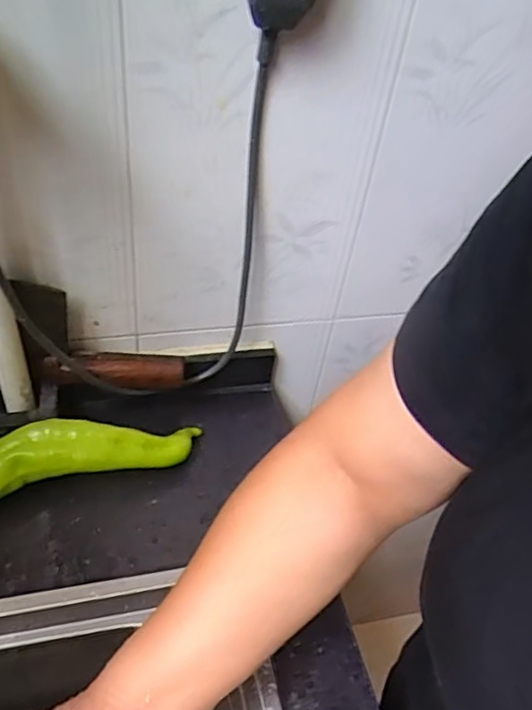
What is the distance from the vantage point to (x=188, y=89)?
16.70 inches

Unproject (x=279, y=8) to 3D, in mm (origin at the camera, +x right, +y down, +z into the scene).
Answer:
(8, -211, 381)

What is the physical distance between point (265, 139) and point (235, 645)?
0.350 meters

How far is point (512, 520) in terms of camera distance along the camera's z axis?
24.8 cm

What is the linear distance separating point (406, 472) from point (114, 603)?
0.854ft

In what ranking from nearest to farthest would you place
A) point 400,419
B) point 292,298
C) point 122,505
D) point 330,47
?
point 400,419 → point 330,47 → point 122,505 → point 292,298

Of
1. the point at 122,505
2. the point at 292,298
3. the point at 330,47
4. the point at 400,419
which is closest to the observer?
the point at 400,419

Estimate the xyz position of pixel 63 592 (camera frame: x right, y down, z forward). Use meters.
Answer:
(-0.155, 0.181, 0.449)

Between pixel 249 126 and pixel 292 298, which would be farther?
pixel 292 298

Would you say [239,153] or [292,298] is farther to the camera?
[292,298]

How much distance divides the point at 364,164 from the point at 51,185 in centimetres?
24.7

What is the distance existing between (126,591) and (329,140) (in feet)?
1.252

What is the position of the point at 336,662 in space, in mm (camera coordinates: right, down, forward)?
(52, 229, 444)

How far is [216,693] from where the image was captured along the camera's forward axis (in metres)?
0.343

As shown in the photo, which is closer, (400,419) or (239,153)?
(400,419)

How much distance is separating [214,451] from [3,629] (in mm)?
228

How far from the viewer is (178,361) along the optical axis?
1.841 feet

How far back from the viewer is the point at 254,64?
0.427 meters

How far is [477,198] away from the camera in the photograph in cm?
56.2

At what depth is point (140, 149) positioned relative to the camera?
441 millimetres

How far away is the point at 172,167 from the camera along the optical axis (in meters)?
0.460

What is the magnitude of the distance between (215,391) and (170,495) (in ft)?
0.425

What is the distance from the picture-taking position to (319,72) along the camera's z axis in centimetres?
44.0
